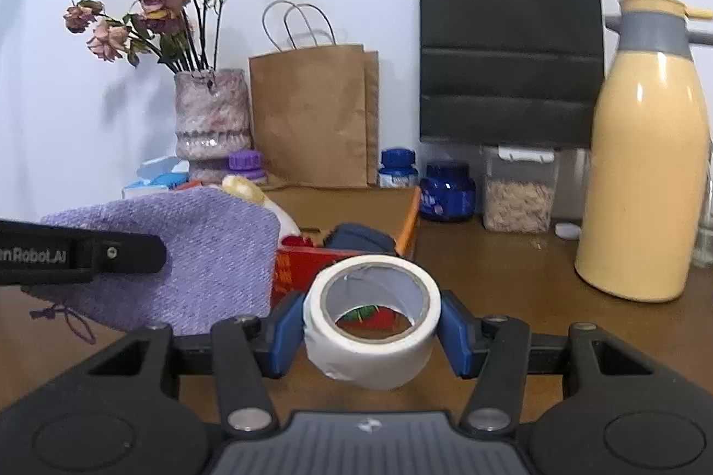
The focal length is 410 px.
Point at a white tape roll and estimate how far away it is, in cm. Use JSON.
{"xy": [389, 282], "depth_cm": 15.1}
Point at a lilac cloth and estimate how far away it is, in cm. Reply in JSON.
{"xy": [222, 239], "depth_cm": 22.0}
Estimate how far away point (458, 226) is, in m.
0.58
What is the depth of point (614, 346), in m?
0.07
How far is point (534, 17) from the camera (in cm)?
46.5
